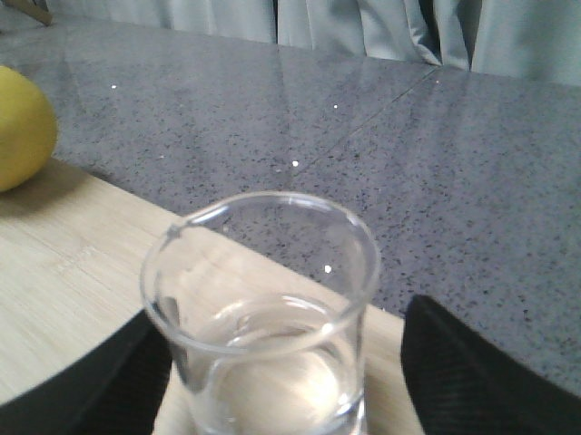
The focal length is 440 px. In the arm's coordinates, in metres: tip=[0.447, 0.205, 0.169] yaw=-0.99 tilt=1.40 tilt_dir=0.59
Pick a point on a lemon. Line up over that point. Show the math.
Lemon: pixel (27, 115)
Spot straight below the gripper: (298, 348)
Gap right in the image: about -0.120 m
Gap up in the image: about 0.120 m
Image right, in the arm's axes = (cos(yaw), sin(yaw)) = (cos(-0.99), sin(-0.99)) = (0.549, -0.836)
Image up, in the arm's axes = (-sin(yaw), cos(yaw)) = (0.836, 0.549)
Move = gap right * image right + gap up * image up = -0.120 * (0.549, -0.836) + 0.120 * (0.836, 0.549) = (0.034, 0.166) m
Goal = tip + move = (0.447, 0.205) + (0.034, 0.166) = (0.481, 0.371) m
Length of the move = sqrt(0.034^2 + 0.166^2) = 0.169 m
Lined up to begin with (within 0.02 m)? 0.169 >= 0.02, so no
